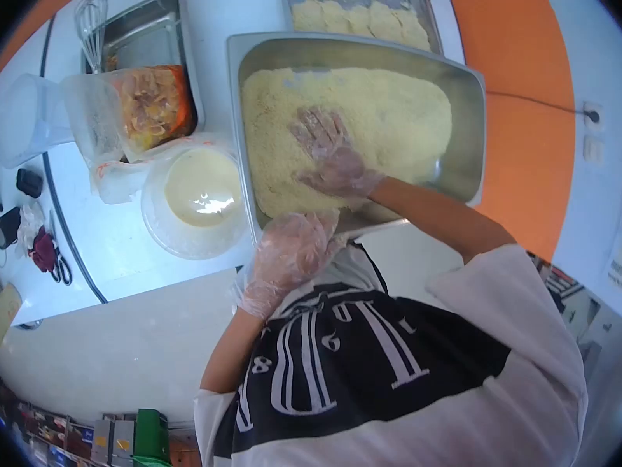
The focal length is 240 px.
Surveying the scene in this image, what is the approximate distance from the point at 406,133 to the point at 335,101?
0.165 metres

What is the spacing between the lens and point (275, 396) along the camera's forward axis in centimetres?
20.1

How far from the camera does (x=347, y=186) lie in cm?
43.2

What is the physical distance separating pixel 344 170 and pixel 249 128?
0.187 m

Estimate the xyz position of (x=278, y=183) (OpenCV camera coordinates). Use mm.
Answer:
(-59, -91, 426)

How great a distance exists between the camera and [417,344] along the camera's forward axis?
19.2 centimetres

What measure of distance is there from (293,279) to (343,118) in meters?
0.314

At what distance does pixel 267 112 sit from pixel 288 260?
26.0cm

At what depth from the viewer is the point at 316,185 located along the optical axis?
0.428 m

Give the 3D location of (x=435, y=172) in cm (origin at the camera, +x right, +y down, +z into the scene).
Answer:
(32.6, -16.3, 55.3)

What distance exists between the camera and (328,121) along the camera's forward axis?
41.1 cm

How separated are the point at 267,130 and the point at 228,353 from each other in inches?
14.65

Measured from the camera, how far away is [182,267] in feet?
1.503

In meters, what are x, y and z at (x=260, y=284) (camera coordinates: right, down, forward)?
(-0.072, 0.072, 0.326)

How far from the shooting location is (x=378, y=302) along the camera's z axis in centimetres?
31.7

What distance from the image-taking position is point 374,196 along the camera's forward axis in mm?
402

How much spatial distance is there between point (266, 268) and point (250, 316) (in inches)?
3.03

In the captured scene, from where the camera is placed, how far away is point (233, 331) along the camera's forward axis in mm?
325
